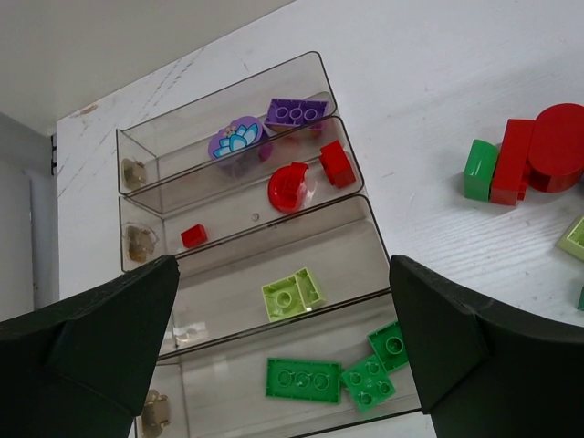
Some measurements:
For the green brick at (479, 171) to switch to the other side of the gripper, must it move left or right in the camera's view?
A) left B) right

A

Would a rightward swipe starting at the red block at (509, 182), as seen by the camera, head toward the red lego at (335, 163)?
A) yes B) no

B

To get closer to the green brick at (479, 171), which way should the gripper slide sideways in the camera's view, left or right?
A) right B) left

A

